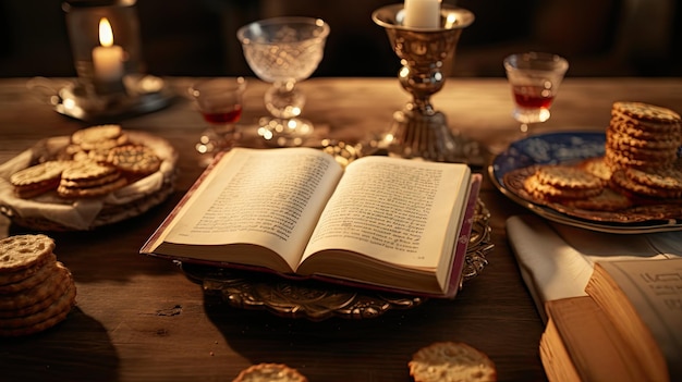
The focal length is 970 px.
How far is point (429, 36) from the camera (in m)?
0.942
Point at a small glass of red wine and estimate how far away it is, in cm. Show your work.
Pixel: (534, 85)
Edge pixels: (525, 133), (539, 52)
Apparent size = √((539 - 525)² + (133 - 52)²) = 82 px
Real size ≈ 8.6 cm
Distance = focal length · real size / apparent size = 970 · 8.6 / 82 = 101.7 cm
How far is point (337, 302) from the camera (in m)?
0.753
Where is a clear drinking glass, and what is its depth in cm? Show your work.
Pixel: (284, 71)
Edge pixels: (283, 17), (284, 145)
Apparent size = √((284 - 283)² + (145 - 17)²) = 128 px
Real size ≈ 14.5 cm
Distance = focal length · real size / apparent size = 970 · 14.5 / 128 = 109.9 cm
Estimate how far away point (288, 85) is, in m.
1.117
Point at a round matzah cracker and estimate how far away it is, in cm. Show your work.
Pixel: (556, 192)
Edge pixels: (523, 186), (598, 194)
Apparent size = √((598 - 523)² + (194 - 186)²) = 75 px
Real size ≈ 6.9 cm
Distance = focal length · real size / apparent size = 970 · 6.9 / 75 = 89.2 cm
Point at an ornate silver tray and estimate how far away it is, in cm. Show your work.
Pixel: (326, 293)
Edge pixels: (206, 293), (487, 262)
Apparent size = √((487 - 206)² + (293 - 262)²) = 283 px
Real size ≈ 22.2 cm
Distance = focal length · real size / apparent size = 970 · 22.2 / 283 = 76.1 cm
